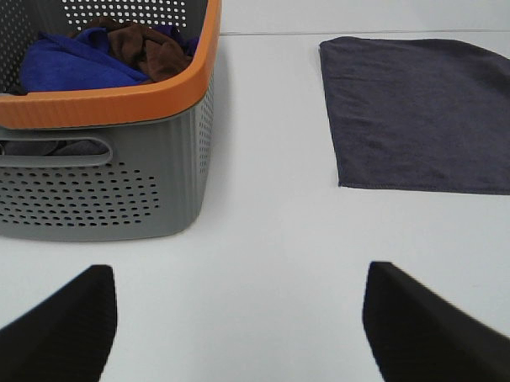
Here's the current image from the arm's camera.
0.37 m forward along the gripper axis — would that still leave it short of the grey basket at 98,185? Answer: No
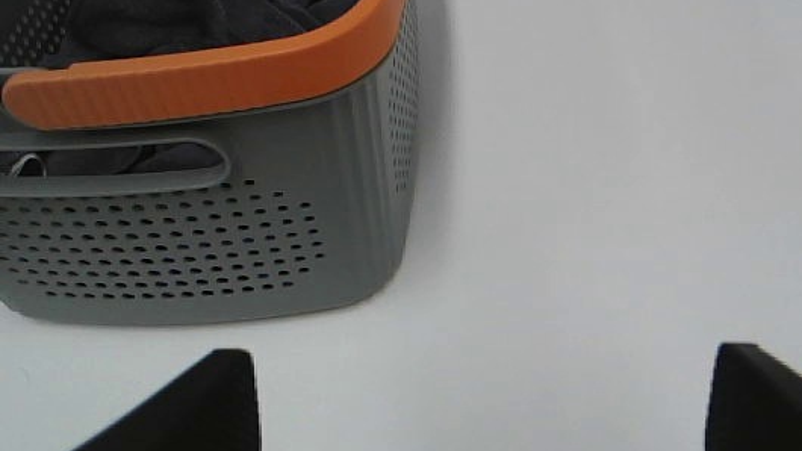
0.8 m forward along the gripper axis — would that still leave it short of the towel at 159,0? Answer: No
